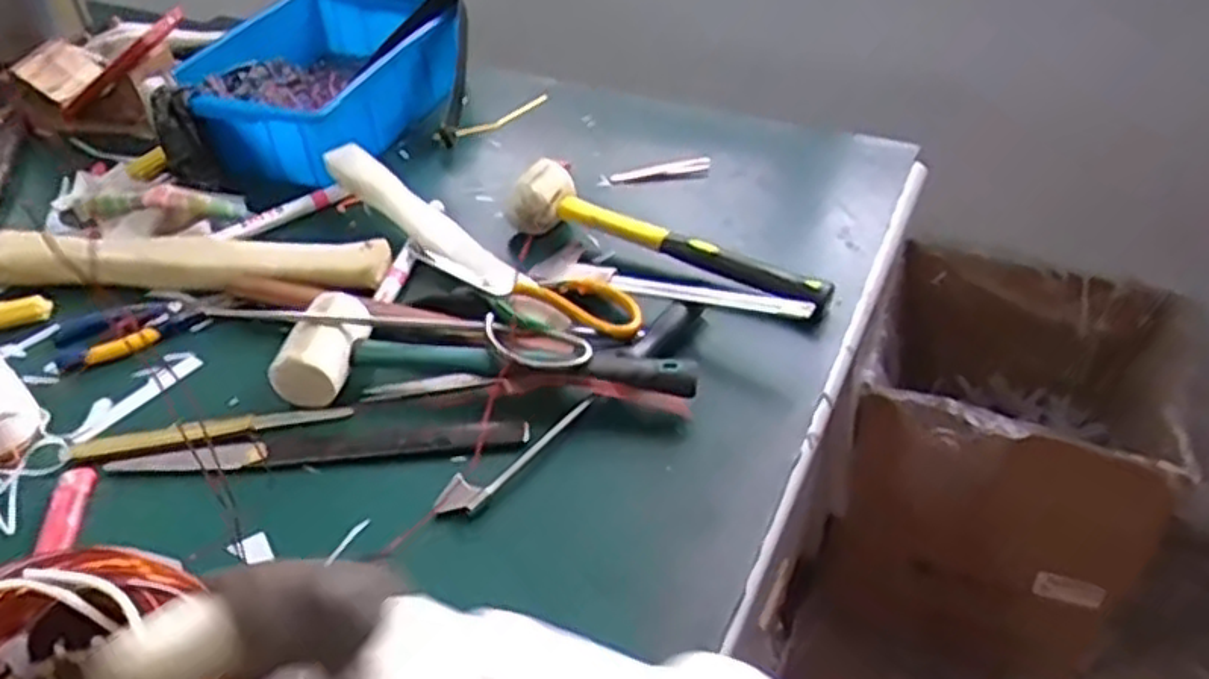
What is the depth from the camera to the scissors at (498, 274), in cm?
70.4
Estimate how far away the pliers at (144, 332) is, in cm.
67.4
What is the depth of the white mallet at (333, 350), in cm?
61.5
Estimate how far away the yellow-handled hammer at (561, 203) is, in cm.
71.6
